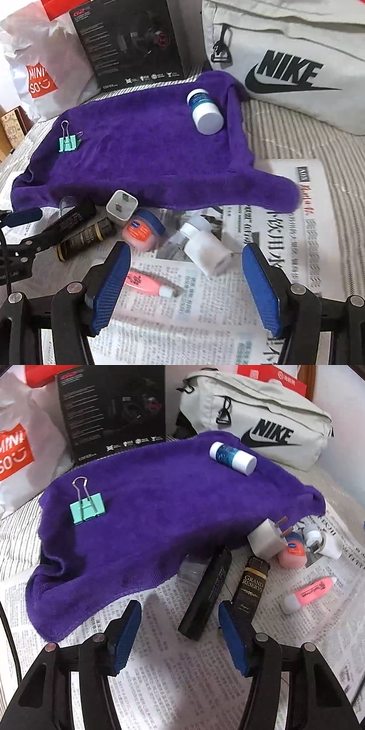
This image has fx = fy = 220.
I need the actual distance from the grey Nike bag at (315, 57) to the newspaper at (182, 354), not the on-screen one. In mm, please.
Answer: Approximately 353 millimeters
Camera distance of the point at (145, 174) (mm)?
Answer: Approximately 259 millimeters
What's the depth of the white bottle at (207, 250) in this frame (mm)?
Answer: Approximately 162 millimeters
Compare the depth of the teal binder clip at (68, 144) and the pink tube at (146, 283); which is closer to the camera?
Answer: The pink tube
